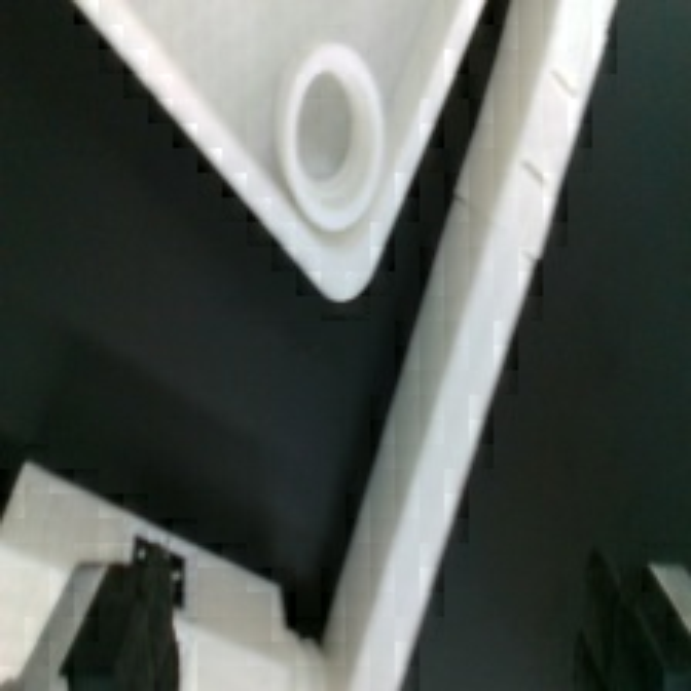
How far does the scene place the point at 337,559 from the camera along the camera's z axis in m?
0.22

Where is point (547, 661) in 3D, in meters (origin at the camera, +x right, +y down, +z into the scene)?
(0.109, 0.100, 0.270)

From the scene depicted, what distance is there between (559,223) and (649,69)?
0.05 meters

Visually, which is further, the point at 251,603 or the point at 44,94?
the point at 251,603

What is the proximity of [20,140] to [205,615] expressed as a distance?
109 millimetres

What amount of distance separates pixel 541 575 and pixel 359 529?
107mm

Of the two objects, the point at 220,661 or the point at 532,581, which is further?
the point at 532,581

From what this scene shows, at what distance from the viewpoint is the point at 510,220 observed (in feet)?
0.58

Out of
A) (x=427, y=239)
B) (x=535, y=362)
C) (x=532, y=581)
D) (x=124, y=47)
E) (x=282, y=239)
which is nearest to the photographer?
(x=124, y=47)

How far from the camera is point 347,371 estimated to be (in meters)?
0.20

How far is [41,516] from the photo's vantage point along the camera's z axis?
0.16 m

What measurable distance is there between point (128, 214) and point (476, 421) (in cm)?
13.4

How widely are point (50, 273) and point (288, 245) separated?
0.08 meters

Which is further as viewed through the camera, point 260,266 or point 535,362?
point 535,362

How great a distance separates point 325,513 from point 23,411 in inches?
4.56

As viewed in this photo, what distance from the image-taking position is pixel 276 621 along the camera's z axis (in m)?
0.20

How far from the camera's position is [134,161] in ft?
0.55

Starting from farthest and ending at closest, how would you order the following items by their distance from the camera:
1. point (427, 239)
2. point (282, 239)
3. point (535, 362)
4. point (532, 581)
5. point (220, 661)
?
point (532, 581), point (535, 362), point (427, 239), point (220, 661), point (282, 239)

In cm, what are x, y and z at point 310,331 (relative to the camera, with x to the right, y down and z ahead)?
(-1.6, -0.2, 19.6)

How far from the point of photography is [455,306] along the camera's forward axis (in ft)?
0.61

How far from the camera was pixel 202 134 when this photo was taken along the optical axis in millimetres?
142

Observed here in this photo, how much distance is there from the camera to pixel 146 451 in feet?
0.61

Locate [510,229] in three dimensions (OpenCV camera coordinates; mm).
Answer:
(58, -23, 178)
